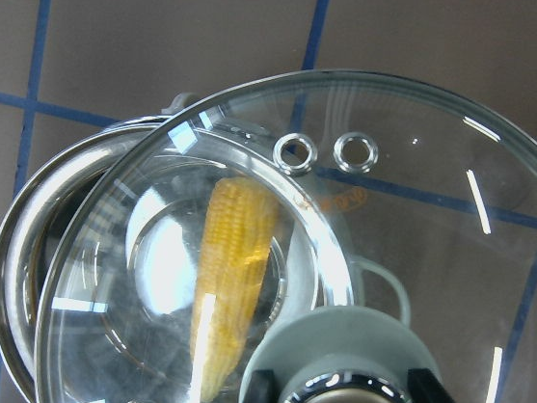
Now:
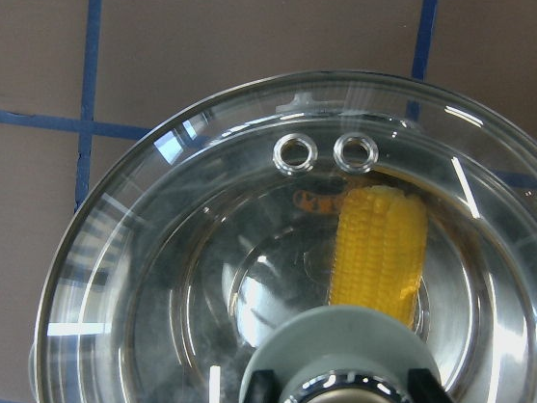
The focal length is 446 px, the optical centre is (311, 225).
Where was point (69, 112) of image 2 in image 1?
[17, 91]
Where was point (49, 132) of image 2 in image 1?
[0, 106]
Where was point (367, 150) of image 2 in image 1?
moved
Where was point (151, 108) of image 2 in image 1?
[85, 95]
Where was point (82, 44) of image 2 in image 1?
[32, 36]
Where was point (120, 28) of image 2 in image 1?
[64, 26]
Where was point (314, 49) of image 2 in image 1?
[221, 61]
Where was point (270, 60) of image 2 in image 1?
[184, 66]
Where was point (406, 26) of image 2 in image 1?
[295, 51]
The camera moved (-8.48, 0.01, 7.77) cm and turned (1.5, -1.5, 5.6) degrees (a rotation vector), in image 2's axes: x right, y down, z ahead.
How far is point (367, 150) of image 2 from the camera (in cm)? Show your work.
Same point in image 1: it moved, so can't triangulate
Depth ≈ 20.7 cm
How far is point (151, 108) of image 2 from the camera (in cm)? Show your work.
Same point in image 1: (85, 95)
Lens distortion: small
With the camera's turn undone = (85, 95) rotated by (-1.5, 1.5, -5.6) degrees = (90, 131)
Shift in x = 90 − 151 = -61 px
Pixels from centre = 90 − 311 = -221 px
Depth = (focal length × move right − pixels from centre × move ahead) ÷ shift = (446 × (-8.48) − (-221) × 7.77) ÷ (-61) = (-3782.08 − (-1717.17)) ÷ (-61) = -2064.91 ÷ (-61) = 33.9 cm
